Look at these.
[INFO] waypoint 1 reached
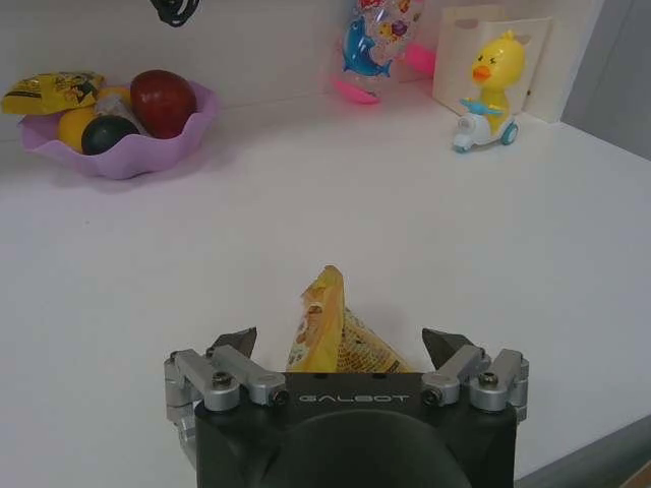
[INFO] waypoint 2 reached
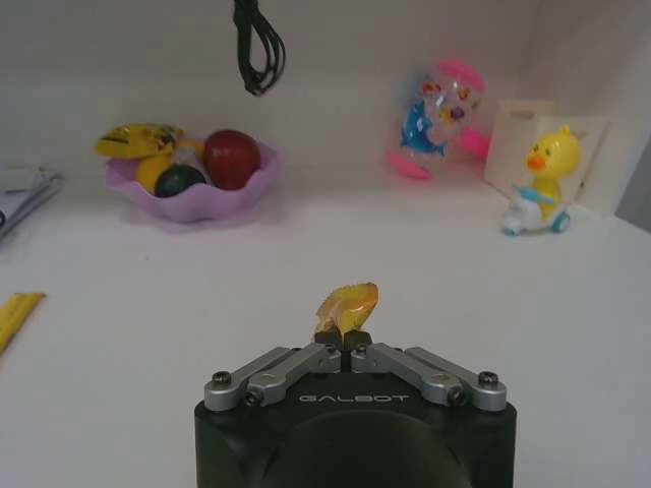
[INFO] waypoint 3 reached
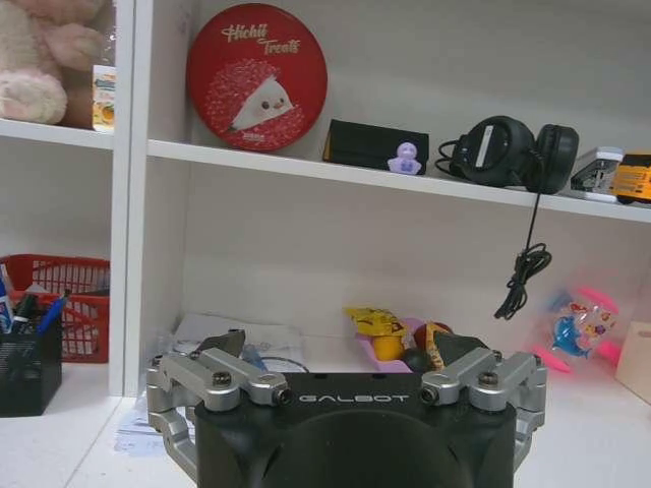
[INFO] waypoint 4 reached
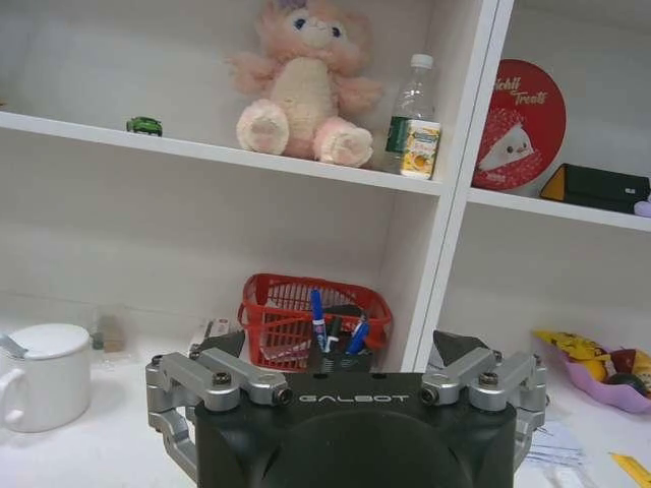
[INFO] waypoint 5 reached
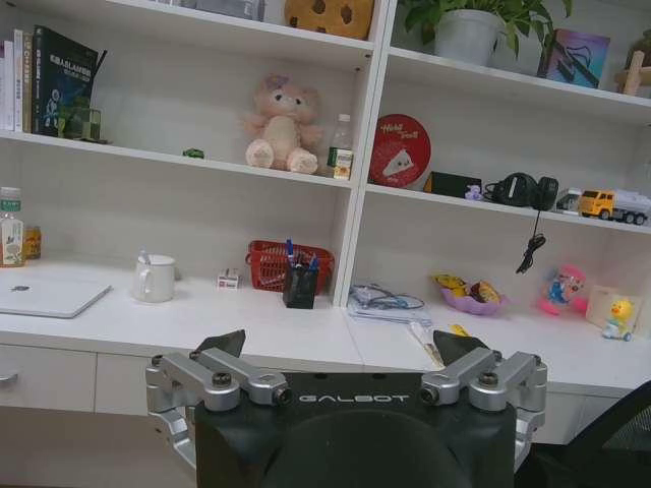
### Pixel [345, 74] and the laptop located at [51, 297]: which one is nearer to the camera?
The laptop located at [51, 297]

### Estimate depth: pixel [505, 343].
102.0 cm

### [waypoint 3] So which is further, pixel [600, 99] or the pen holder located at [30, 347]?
Pixel [600, 99]

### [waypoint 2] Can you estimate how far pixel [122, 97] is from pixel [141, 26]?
9.7 cm

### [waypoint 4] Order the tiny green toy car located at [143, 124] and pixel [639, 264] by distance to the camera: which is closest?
The tiny green toy car located at [143, 124]

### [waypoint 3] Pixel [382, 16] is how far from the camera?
68.2 cm

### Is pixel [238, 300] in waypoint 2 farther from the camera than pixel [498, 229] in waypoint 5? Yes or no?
No

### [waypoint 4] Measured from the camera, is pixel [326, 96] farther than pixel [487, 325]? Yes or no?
No

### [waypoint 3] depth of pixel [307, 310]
80.2 cm

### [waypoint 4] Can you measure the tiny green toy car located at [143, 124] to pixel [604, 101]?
83.0 cm

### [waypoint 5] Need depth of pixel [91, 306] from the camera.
86.2 cm

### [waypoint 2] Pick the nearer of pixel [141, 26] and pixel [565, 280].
Pixel [565, 280]

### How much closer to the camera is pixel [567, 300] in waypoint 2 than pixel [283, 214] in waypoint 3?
38.1 cm

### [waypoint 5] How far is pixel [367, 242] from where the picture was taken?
134.5 cm

